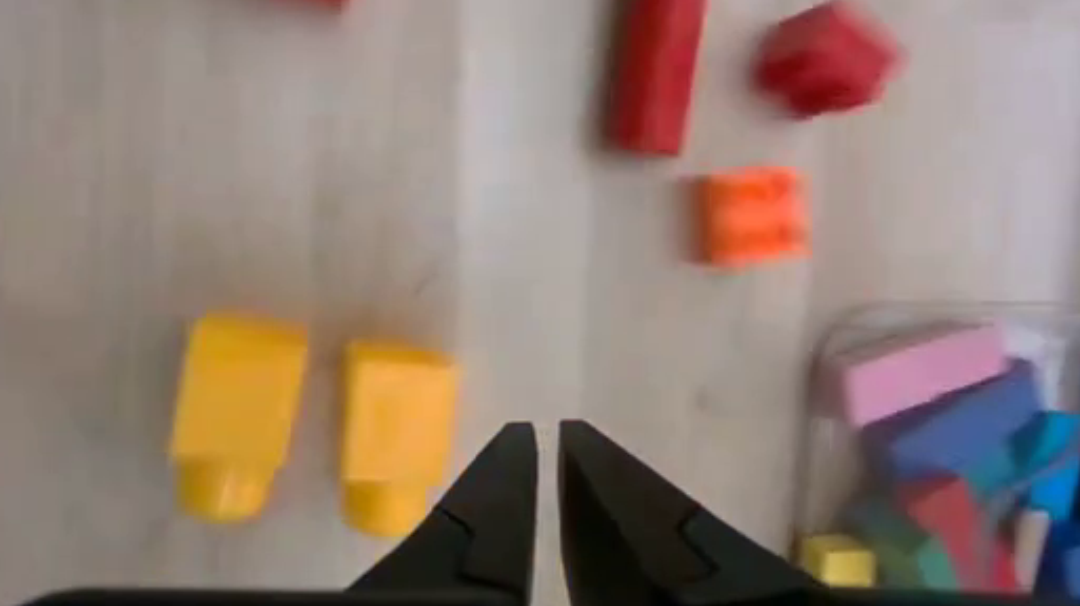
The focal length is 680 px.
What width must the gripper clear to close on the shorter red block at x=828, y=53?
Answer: 4.2 centimetres
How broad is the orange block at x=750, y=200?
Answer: About 3.6 centimetres.
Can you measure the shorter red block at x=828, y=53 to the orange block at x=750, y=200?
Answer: It's about 5.1 centimetres.
